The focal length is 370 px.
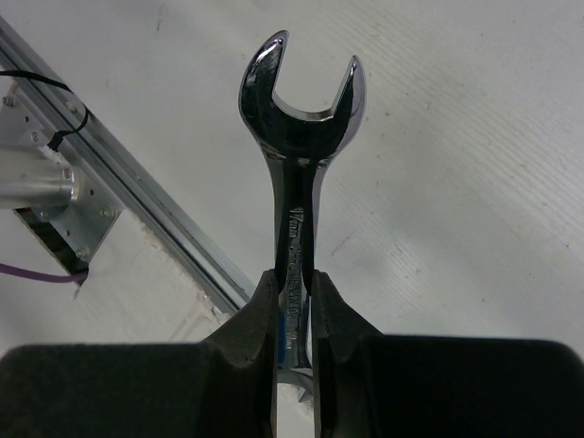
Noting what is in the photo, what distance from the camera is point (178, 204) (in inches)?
14.17

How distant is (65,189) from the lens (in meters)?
0.389

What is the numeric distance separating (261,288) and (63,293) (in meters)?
0.402

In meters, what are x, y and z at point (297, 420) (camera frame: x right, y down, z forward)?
(0.005, 0.181, 0.331)

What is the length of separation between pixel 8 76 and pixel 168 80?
21.1cm

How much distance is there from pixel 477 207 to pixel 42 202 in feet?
1.325

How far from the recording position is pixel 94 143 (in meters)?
0.393

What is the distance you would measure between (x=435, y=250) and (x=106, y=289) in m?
0.337

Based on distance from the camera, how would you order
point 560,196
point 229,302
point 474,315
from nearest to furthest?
point 560,196, point 474,315, point 229,302

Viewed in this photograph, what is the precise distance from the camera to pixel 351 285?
305 mm

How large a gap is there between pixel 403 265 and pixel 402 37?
0.170 meters

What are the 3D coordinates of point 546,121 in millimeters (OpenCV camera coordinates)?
(170, -65, 242)

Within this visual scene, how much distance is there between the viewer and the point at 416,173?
27.7cm

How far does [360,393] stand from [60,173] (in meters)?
0.425

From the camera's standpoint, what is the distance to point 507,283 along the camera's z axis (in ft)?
0.857

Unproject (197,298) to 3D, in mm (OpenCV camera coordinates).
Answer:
(-91, 76, 358)

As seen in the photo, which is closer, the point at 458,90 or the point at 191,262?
the point at 458,90

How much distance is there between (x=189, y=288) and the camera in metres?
0.360

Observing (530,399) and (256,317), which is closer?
(530,399)

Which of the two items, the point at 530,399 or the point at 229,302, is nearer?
the point at 530,399

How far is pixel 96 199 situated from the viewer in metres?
0.387

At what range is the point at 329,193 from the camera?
303 mm

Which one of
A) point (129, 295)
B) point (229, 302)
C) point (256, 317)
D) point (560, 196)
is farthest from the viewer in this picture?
point (129, 295)
